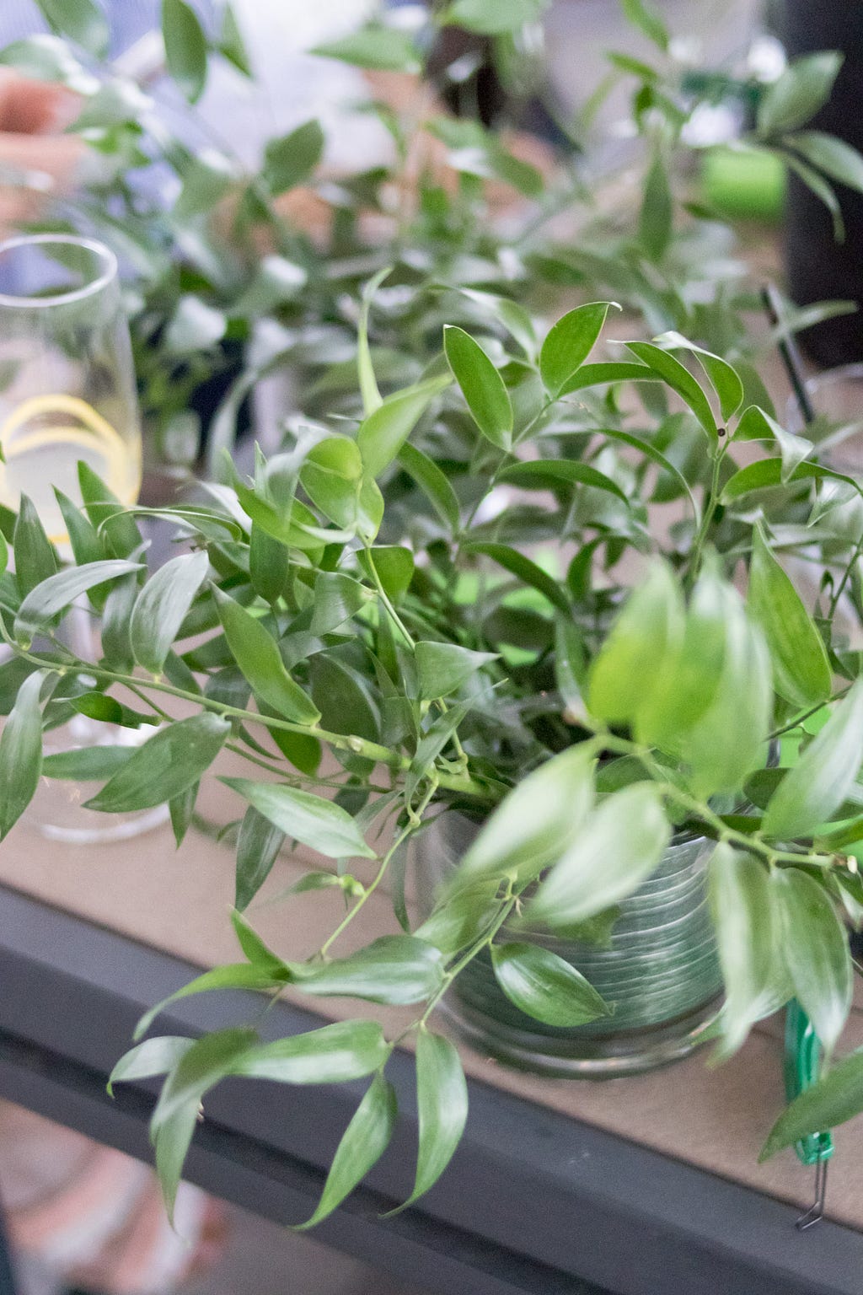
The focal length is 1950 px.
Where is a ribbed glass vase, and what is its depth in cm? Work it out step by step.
Position in the image: (621, 971)
Endpoints: (422, 906), (720, 979)
Size in pixels = sqrt((720 - 422)**2 + (979 - 906)**2) = 307 px
True size ~ 13.0 cm
Distance from the camera = focal length * true size / size in pixels = 1950 * 13.0 / 307 = 82.6 cm
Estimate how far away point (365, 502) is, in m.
0.665
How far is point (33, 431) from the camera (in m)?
1.038
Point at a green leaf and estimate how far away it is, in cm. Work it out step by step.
Position in the image: (742, 940)
Endpoints: (735, 850), (740, 1044)
Size in pixels = sqrt((740 - 735)**2 + (1044 - 850)**2) = 194 px
True size ~ 6.0 cm
Distance from the camera = focal length * true size / size in pixels = 1950 * 6.0 / 194 = 60.3 cm
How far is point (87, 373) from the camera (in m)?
1.027
